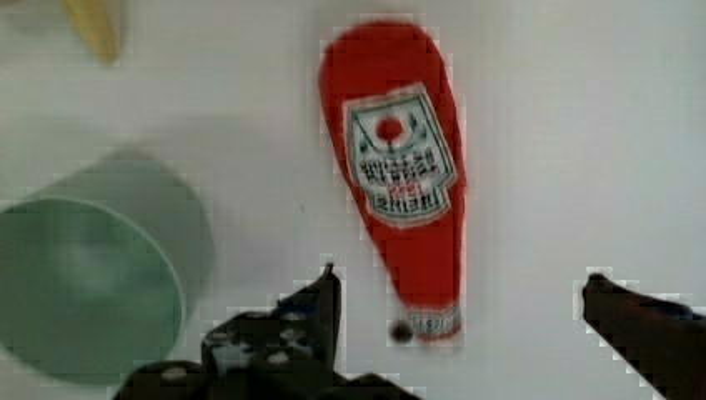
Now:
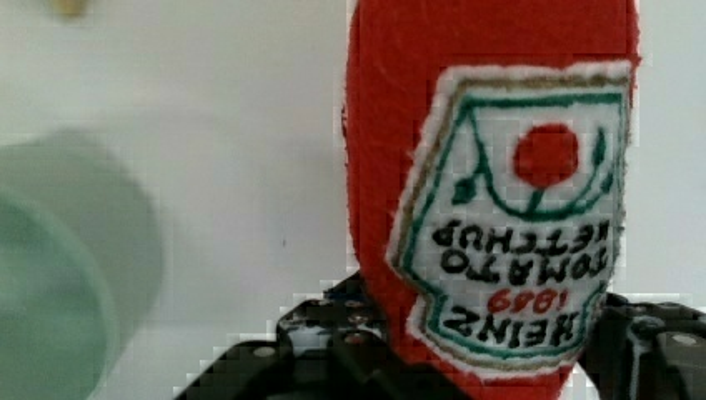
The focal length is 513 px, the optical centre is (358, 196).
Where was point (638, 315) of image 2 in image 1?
on the gripper
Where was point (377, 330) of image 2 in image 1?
on the gripper
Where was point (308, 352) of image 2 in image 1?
moved
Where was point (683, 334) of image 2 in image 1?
on the gripper
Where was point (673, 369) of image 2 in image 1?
on the gripper
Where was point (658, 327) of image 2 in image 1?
on the gripper
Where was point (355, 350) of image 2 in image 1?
on the gripper
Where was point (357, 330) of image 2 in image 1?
on the gripper
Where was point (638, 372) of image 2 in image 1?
on the gripper
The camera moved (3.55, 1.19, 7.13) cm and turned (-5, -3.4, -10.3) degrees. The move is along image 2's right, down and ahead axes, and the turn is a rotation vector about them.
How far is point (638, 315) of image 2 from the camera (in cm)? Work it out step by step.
Match in image 1: it moves with the camera, so can't triangulate
Depth by eye ~ 12.5 cm
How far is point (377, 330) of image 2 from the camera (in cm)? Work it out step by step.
Match in image 1: it moves with the camera, so can't triangulate
Depth by eye ~ 11.8 cm
